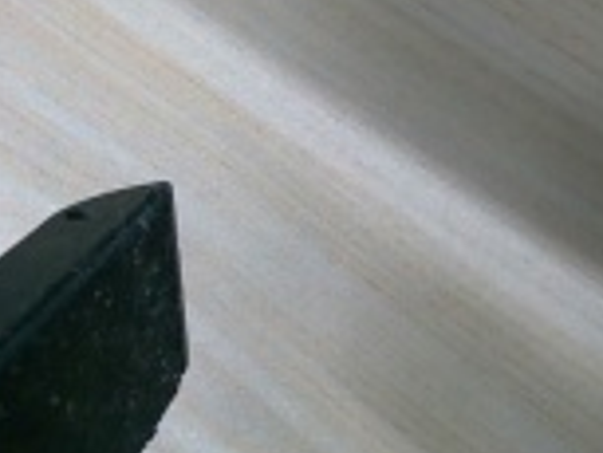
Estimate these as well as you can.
point <214, 96> / the light wooden table at <427, 230> distance: 0.04 m.
distance point <360, 285> to point <96, 321>: 0.06 m.
the light wooden table at <427, 230> depth from viewpoint: 0.13 m.
greater camera distance (point <96, 321>, point <72, 116>): Point <72, 116>.
point <238, 399> depth from viewpoint: 0.14 m.
point <364, 202> observed depth: 0.14 m.
point <360, 285> distance from viewpoint: 0.13 m.
direct distance point <72, 116>–point <238, 399>: 0.05 m.
